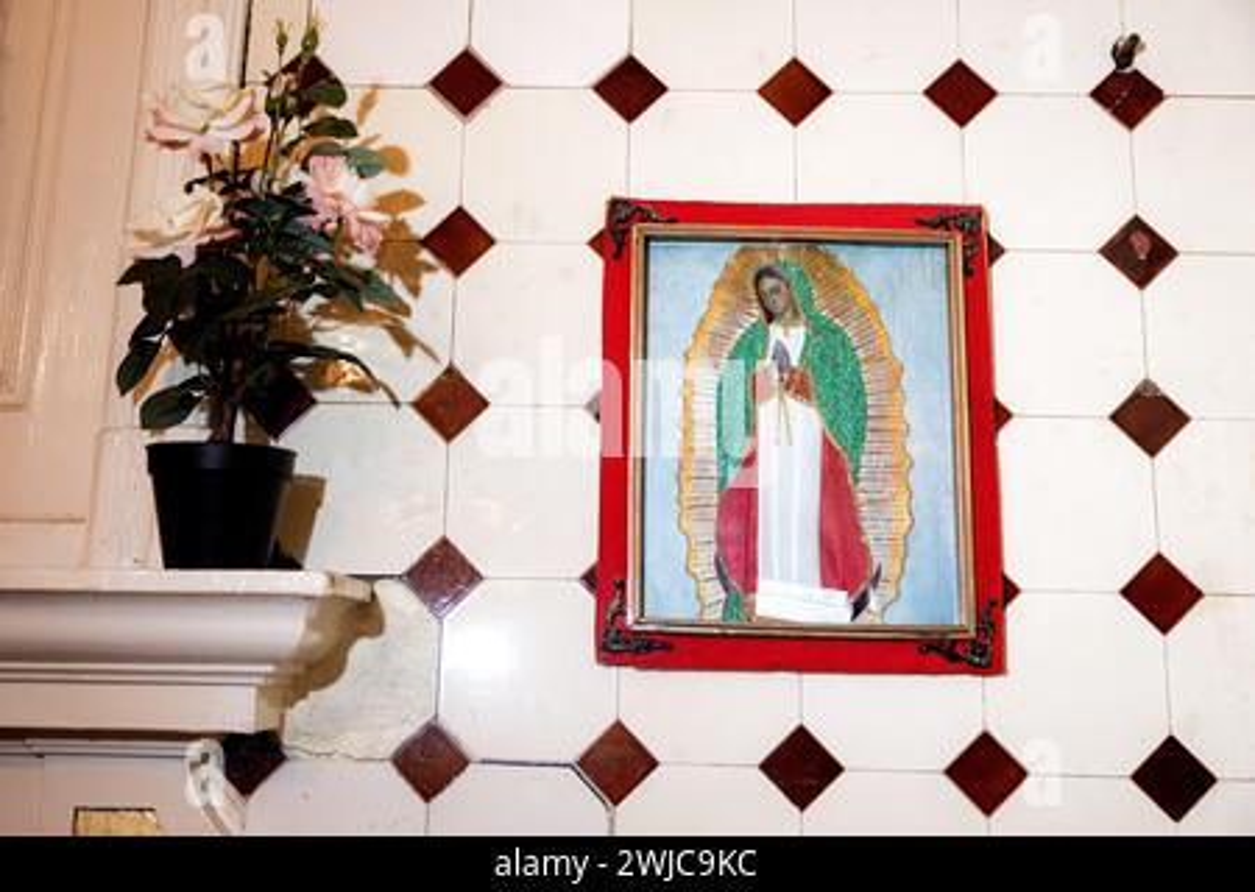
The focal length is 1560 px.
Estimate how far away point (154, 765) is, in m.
1.360
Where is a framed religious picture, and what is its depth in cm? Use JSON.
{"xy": [799, 439], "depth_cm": 145.0}
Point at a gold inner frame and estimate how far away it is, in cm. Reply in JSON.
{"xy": [957, 430], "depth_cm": 145.2}
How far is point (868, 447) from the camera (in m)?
1.452
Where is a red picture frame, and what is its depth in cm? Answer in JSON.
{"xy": [980, 455], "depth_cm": 145.3}
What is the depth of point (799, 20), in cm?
154.6
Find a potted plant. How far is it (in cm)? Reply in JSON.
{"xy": [246, 291], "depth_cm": 135.7}
